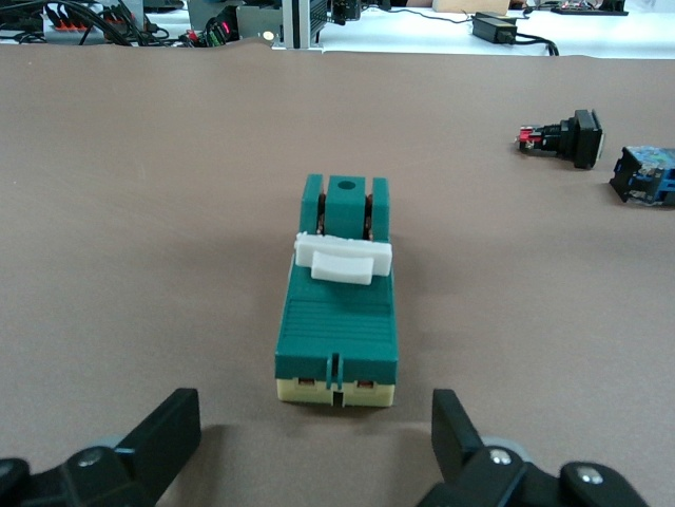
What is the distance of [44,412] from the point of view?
0.494 ft

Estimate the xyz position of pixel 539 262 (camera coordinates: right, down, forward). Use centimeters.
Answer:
(11.3, 0.2, 23.1)

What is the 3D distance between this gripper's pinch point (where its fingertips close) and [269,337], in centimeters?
3.9

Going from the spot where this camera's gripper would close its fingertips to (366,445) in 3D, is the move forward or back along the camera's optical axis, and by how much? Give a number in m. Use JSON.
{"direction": "back", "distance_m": 0.020}

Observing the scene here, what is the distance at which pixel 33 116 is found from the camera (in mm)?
390

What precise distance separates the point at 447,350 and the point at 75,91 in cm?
49.8

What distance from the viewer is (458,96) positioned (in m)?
0.477

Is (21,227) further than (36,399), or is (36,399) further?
(21,227)

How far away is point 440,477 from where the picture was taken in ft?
0.445

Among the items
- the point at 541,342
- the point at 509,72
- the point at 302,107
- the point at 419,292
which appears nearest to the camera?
the point at 541,342

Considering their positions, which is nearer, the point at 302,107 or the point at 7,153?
the point at 7,153

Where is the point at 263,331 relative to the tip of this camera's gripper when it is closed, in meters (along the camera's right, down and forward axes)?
(-0.025, -0.029, 0.021)

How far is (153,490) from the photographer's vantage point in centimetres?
8.7

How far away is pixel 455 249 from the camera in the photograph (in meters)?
0.238

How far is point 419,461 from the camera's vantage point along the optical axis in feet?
0.459

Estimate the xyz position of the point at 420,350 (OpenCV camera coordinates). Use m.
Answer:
(0.035, 0.040, 0.178)

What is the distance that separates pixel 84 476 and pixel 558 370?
17.1 centimetres

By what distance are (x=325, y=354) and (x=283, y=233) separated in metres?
0.121

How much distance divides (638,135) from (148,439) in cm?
47.3

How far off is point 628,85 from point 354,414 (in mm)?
611

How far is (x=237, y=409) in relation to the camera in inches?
6.06

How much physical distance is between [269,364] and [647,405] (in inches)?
5.96

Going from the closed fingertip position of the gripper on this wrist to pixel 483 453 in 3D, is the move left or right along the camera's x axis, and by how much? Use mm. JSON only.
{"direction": "right", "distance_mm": 48}

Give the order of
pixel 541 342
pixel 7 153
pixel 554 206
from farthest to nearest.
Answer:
pixel 7 153 > pixel 554 206 > pixel 541 342

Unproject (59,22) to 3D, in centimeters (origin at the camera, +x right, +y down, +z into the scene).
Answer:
(-48.4, -40.5, 69.9)

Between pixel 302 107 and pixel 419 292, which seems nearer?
pixel 419 292

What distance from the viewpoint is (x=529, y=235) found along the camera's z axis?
252mm
